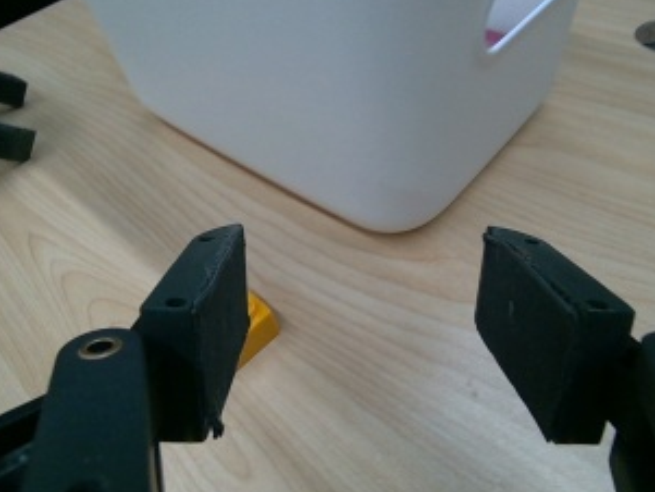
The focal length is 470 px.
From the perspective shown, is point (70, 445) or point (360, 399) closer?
point (70, 445)

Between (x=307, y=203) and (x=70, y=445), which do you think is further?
(x=307, y=203)

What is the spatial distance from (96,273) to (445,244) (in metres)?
0.185

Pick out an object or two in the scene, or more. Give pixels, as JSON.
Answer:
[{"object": "orange block", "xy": [257, 323]}]

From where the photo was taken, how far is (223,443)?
0.188 metres

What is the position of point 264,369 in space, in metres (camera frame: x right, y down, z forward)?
(-0.027, 0.053, 0.206)

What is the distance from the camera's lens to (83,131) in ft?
1.135

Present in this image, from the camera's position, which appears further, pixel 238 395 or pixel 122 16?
pixel 122 16

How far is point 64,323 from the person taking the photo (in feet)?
0.775

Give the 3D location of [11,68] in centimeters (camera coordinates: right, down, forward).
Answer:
(-28.8, -16.2, 42.7)

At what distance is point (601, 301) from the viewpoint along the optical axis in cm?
7.3

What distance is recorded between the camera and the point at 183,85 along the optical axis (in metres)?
0.257

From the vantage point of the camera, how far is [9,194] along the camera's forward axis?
12.18 inches

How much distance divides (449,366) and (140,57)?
236 mm

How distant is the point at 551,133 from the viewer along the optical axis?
0.900 ft

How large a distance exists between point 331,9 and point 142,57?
0.164 meters

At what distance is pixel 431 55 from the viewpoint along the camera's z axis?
0.511 feet

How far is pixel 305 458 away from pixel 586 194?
0.188 m
